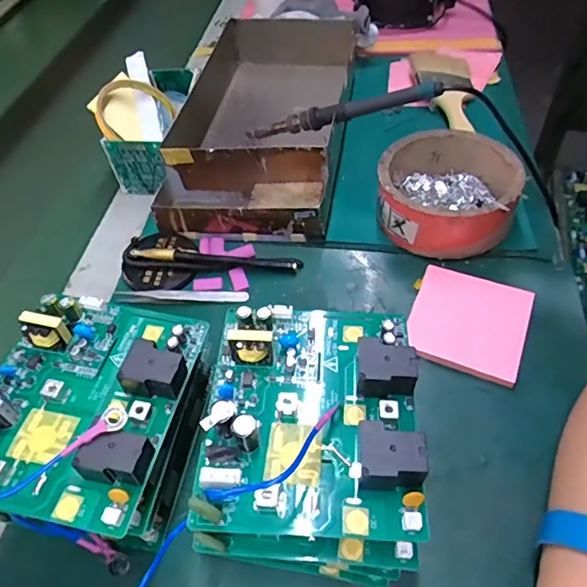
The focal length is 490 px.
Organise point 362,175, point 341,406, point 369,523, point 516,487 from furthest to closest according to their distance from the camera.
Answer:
point 362,175, point 516,487, point 341,406, point 369,523

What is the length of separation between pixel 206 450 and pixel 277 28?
21.33 inches

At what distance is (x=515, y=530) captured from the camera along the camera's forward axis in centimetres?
29.9

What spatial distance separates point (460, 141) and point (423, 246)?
11.4 centimetres

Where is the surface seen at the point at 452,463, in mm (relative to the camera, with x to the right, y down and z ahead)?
(105, 112, 327)

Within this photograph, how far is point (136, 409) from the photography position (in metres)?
0.280

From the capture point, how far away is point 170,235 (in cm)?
46.7

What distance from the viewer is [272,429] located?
268mm

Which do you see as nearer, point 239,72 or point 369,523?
point 369,523

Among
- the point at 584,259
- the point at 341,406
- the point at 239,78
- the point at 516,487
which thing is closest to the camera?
the point at 341,406

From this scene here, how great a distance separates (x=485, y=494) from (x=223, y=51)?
549mm

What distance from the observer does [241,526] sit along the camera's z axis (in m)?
0.242

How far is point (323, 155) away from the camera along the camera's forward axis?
430mm

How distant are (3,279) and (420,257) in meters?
0.393

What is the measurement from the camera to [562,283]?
40.0 cm

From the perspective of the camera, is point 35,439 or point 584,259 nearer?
point 35,439

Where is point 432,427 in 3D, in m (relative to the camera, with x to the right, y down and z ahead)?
(0.096, 0.092, 0.340)

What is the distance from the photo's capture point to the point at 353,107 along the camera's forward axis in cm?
45.2

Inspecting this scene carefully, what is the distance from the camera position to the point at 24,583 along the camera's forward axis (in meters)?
0.308

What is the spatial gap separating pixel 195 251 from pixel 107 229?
0.112 metres

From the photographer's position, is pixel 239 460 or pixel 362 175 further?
pixel 362 175

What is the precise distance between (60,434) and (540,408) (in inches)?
12.08

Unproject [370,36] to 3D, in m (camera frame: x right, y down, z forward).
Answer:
(0.100, -0.334, 0.627)
